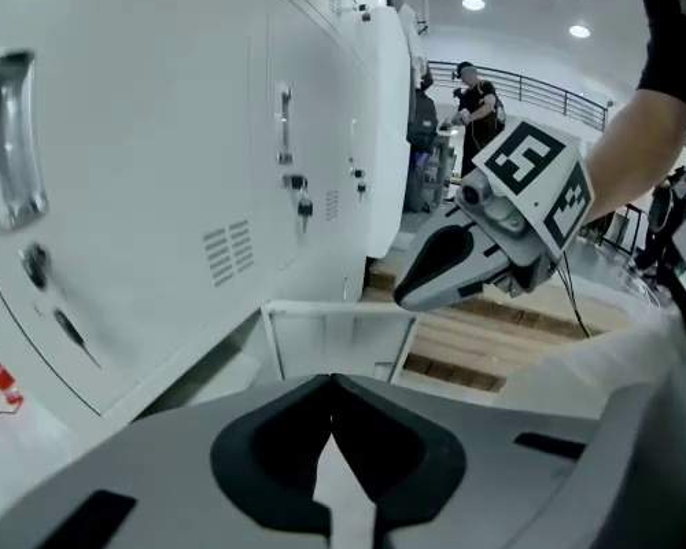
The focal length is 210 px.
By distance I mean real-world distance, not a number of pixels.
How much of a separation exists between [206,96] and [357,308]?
328 millimetres

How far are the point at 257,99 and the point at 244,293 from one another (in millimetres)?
251

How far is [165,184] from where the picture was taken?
0.135 metres

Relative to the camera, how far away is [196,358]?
0.206 m

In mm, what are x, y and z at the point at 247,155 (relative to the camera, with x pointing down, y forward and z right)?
(-142, 211, -111)

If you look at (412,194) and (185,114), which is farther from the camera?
(412,194)

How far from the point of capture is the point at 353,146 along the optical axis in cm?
50.0

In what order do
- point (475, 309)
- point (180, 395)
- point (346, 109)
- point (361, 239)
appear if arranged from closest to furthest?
1. point (180, 395)
2. point (346, 109)
3. point (361, 239)
4. point (475, 309)

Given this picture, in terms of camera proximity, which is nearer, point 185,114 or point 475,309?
point 185,114

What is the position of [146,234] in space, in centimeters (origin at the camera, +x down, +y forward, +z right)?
(-3.4, 13.0, -16.4)

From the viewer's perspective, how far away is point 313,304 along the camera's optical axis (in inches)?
12.81

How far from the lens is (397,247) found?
4.260 ft

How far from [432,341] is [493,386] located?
0.294 metres

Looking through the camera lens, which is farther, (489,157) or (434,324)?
(434,324)

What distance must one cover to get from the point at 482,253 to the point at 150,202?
0.279 metres

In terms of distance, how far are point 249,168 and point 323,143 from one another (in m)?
0.205

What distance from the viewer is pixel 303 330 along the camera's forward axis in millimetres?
348

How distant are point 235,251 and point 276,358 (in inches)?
9.52

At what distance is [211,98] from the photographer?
0.143 meters

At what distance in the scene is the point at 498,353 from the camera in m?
0.710

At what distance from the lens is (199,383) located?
1.250 ft

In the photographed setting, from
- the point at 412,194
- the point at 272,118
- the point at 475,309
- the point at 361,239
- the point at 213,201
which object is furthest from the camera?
the point at 412,194

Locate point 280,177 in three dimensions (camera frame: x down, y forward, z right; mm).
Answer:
(-141, 277, -89)
